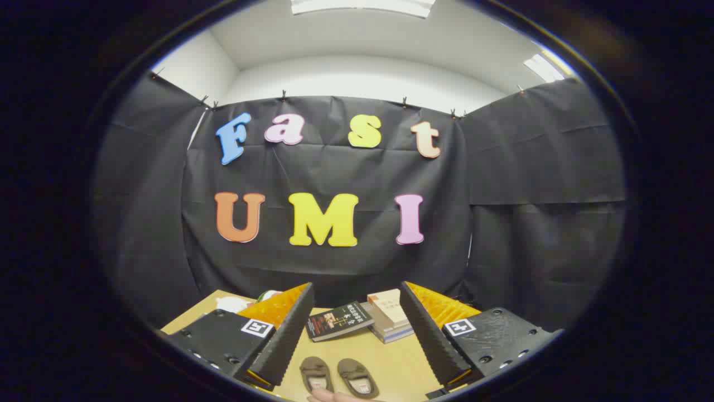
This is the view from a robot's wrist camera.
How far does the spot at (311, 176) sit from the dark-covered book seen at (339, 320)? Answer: 0.803 meters
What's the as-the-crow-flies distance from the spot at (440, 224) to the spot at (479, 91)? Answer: 1.666 meters
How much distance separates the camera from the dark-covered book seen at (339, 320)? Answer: 0.549 meters
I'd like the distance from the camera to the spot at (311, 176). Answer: 0.922 meters
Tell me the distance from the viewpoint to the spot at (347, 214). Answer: 0.930 meters
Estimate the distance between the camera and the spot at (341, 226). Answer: 0.916 meters
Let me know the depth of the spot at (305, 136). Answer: 0.949 meters
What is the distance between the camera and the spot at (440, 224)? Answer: 0.979 meters
